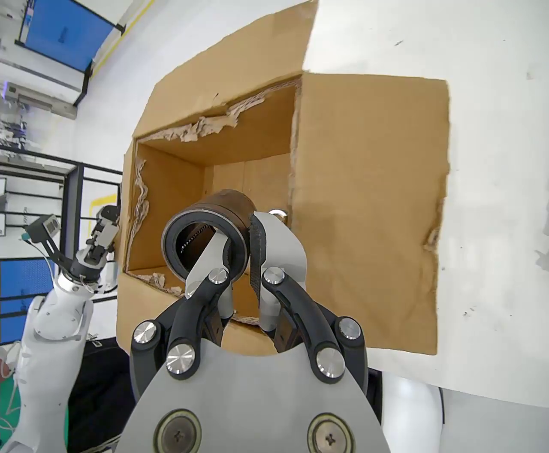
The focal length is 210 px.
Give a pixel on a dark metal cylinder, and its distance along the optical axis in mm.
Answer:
(223, 205), 121 mm

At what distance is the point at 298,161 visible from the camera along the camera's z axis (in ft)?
0.566

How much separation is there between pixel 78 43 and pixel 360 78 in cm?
441.9

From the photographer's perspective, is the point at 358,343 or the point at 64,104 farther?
the point at 64,104

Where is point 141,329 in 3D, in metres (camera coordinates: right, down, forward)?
(-0.043, 0.039, 0.072)

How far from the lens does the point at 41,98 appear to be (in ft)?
9.888

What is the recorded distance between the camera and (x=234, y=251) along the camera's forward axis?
0.115m

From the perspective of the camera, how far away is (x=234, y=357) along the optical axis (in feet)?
0.198

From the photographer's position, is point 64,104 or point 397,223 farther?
point 64,104

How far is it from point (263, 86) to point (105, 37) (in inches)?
162.67

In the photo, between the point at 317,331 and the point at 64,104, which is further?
the point at 64,104

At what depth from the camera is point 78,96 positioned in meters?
3.221

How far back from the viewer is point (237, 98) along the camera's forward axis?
0.711 feet

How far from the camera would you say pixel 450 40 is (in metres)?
0.232

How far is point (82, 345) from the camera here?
40.0cm

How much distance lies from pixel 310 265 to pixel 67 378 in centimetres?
53.4

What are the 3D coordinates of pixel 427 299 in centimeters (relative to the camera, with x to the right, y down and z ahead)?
(13.0, 6.2, 15.3)

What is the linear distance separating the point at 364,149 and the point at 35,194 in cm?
424.1
